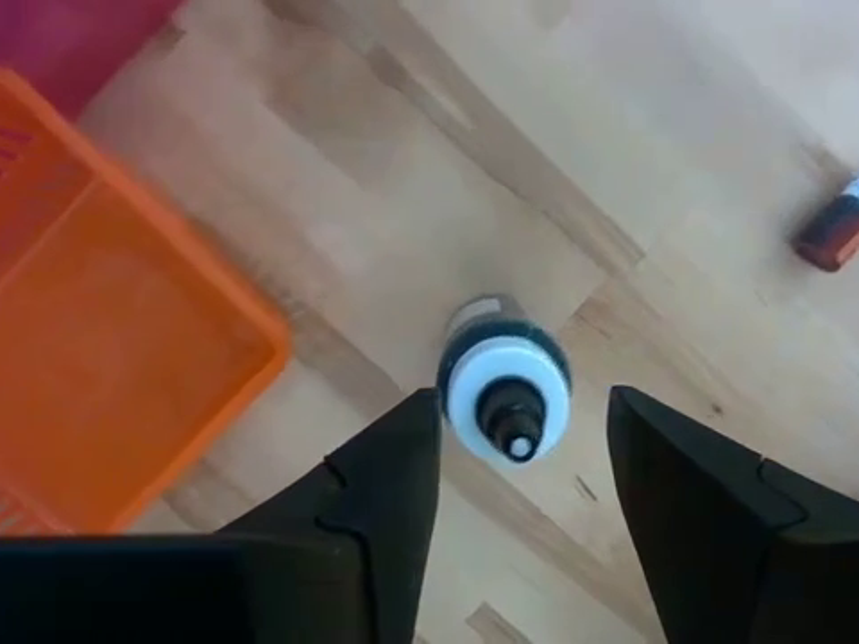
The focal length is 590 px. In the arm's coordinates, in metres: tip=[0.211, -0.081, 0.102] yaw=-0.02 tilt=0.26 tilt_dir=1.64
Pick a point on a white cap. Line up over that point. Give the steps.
White cap: pixel (505, 380)
Where the gripper would land: (536, 410)
Gap right in the image: about -0.006 m
Gap up in the image: about 0.004 m
Image right, in the arm's axes = (cos(yaw), sin(yaw)) = (cos(-0.02), sin(-0.02)) = (1.000, -0.020)
Image up, in the arm's axes = (-sin(yaw), cos(yaw)) = (0.020, 1.000)
Move = gap right * image right + gap up * image up = -0.006 * (1.000, -0.020) + 0.004 * (0.020, 1.000) = (-0.006, 0.004) m
Target = tip + move = (0.211, -0.081) + (-0.006, 0.004) = (0.205, -0.077) m
Length of the move = sqrt((-0.006)^2 + 0.004^2) = 0.007 m
Lined up before the move (within 0.02 m)? 0.007 < 0.02, so yes
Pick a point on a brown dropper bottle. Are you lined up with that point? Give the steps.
Brown dropper bottle: pixel (852, 213)
Where the gripper would land: (536, 410)
Gap right in the image: about 0.118 m
Gap up in the image: about 0.045 m
Image right, in the arm's axes = (cos(yaw), sin(yaw)) = (cos(-0.02), sin(-0.02)) = (1.000, -0.020)
Image up, in the arm's axes = (-sin(yaw), cos(yaw)) = (0.020, 1.000)
Move = gap right * image right + gap up * image up = 0.118 * (1.000, -0.020) + 0.045 * (0.020, 1.000) = (0.119, 0.043) m
Target = tip + move = (0.211, -0.081) + (0.119, 0.043) = (0.330, -0.038) m
Length of the move = sqrt(0.119^2 + 0.043^2) = 0.127 m
Lined up (within 0.02 m)? 0.127 >= 0.02, so no
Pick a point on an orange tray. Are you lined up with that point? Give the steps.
Orange tray: pixel (76, 358)
Where the gripper would land: (536, 410)
Gap right in the image: about -0.168 m
Gap up in the image: about -0.007 m, ignoring height (the point only appears above the landing spot because of the viewpoint)
Image right, in the arm's axes = (cos(yaw), sin(yaw)) = (cos(-0.02), sin(-0.02)) = (1.000, -0.020)
Image up, in the arm's axes = (-sin(yaw), cos(yaw)) = (0.020, 1.000)
Move = gap right * image right + gap up * image up = -0.168 * (1.000, -0.020) + (-0.007) * (0.020, 1.000) = (-0.168, -0.004) m
Target = tip + move = (0.211, -0.081) + (-0.168, -0.004) = (0.043, -0.085) m
Length of the move = sqrt((-0.168)^2 + (-0.004)^2) = 0.168 m
Lined up (within 0.02 m)? 0.168 >= 0.02, so no
